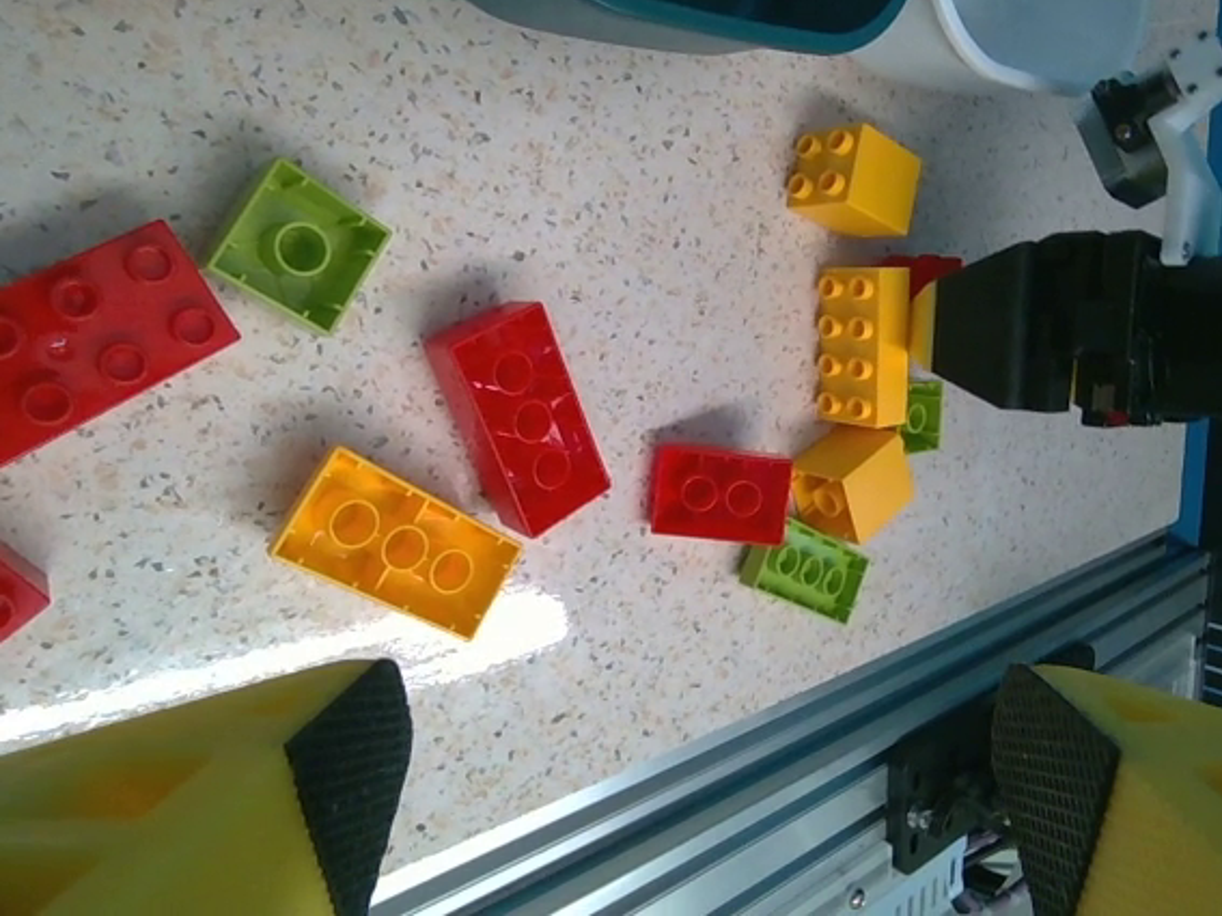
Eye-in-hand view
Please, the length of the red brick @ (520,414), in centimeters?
I'd guess 6.7 cm.
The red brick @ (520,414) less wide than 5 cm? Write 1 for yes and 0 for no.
1
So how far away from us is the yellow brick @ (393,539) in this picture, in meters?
Somewhere near 0.226 m.
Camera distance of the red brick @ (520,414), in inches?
Close to 9.6 in.
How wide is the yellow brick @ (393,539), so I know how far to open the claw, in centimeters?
The yellow brick @ (393,539): about 3.1 cm.
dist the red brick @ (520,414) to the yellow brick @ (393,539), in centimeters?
approx 4.9 cm
